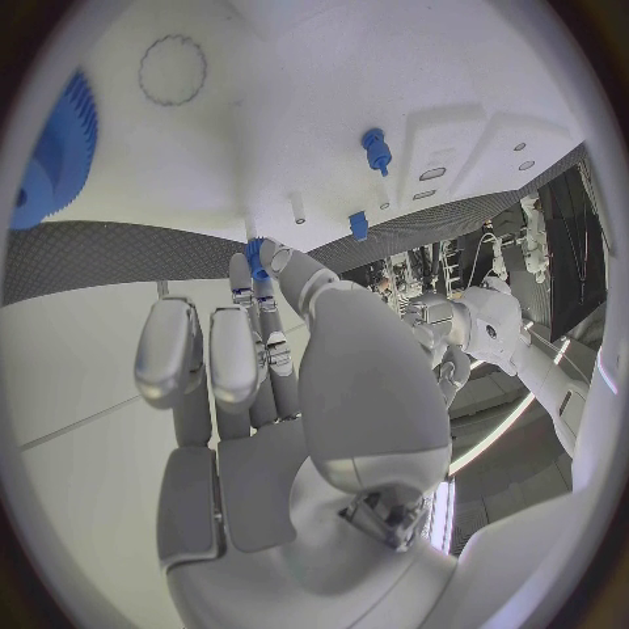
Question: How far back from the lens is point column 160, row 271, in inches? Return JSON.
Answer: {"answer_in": 6.9}

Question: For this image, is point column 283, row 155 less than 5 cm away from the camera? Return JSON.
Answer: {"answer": false}

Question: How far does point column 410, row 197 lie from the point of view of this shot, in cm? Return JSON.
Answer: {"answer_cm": 15.3}

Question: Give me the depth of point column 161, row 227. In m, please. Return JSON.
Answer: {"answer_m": 0.104}

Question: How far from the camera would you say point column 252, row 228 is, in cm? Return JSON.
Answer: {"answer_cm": 15.7}

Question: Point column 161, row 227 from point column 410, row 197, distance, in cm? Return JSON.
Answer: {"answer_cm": 23.2}

